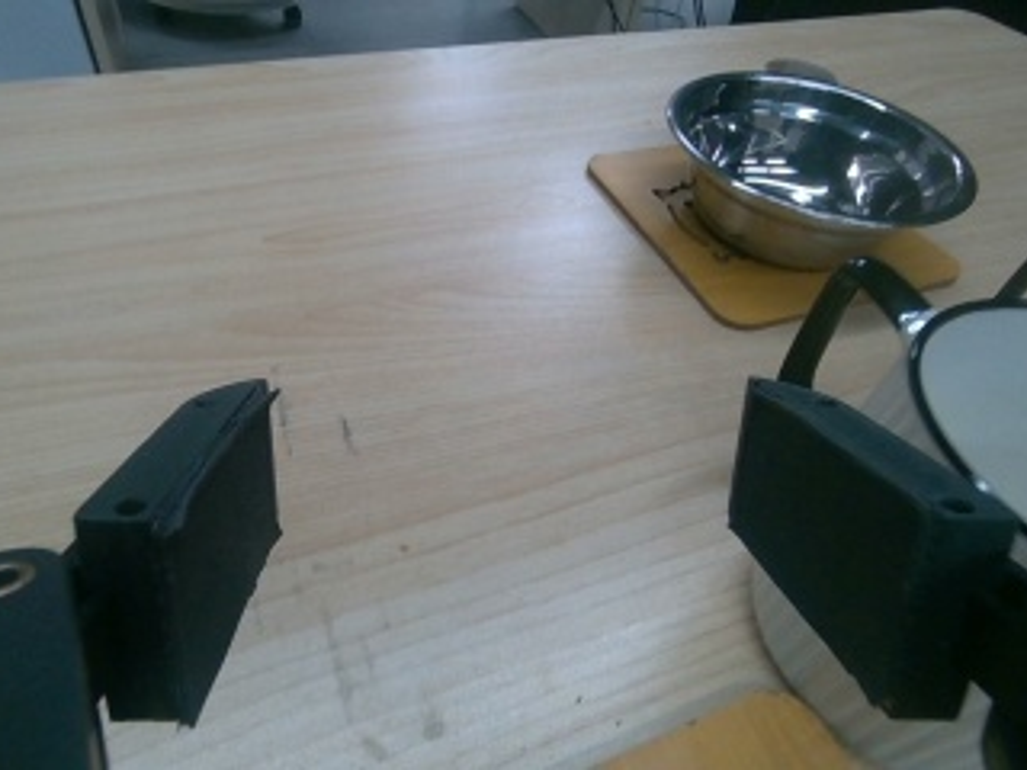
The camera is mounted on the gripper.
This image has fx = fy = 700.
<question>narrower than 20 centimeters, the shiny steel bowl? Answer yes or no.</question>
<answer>Yes</answer>
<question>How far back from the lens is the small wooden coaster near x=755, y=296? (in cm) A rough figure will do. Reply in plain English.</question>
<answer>The distance from the camera to the small wooden coaster near x=755, y=296 is 31 centimeters.</answer>
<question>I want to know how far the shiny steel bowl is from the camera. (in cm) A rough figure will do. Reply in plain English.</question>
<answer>The shiny steel bowl has a depth from the camera of 35 centimeters.</answer>
